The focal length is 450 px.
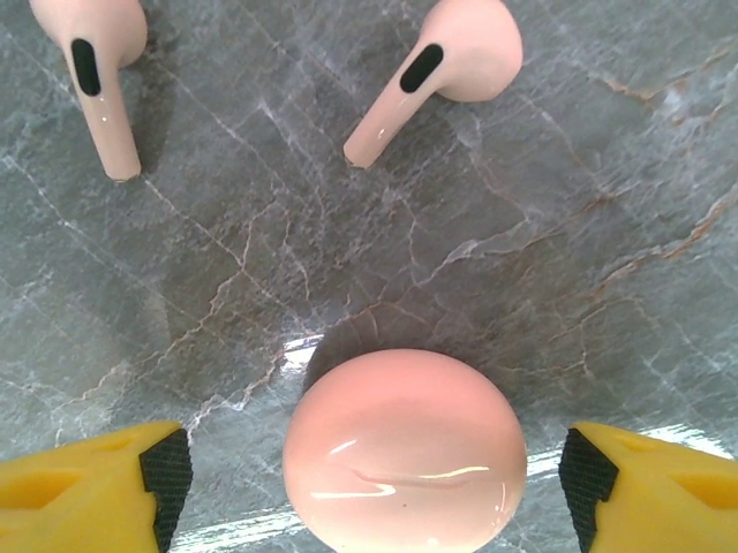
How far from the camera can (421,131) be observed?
8.0 centimetres

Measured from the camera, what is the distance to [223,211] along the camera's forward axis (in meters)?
0.09

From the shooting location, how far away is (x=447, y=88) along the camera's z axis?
71 mm

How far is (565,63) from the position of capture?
7.6 centimetres

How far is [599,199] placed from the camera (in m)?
0.08

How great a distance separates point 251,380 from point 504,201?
2.60 inches

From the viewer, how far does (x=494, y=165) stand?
0.08 meters

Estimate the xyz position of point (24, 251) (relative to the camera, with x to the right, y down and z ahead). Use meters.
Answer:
(-0.071, -0.004, 0.091)

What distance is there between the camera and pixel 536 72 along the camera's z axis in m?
0.08

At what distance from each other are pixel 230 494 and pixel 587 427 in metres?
0.09

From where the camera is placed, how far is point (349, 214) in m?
0.09

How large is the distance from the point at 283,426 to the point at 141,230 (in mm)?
53

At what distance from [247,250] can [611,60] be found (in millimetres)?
74

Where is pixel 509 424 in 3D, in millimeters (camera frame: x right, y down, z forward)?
(26, 29, 87)

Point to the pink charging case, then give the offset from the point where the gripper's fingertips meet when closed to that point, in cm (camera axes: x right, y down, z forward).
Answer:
(404, 453), offset (0.5, -0.2, -1.1)

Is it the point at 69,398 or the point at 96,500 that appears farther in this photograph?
the point at 69,398

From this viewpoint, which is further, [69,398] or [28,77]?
[69,398]
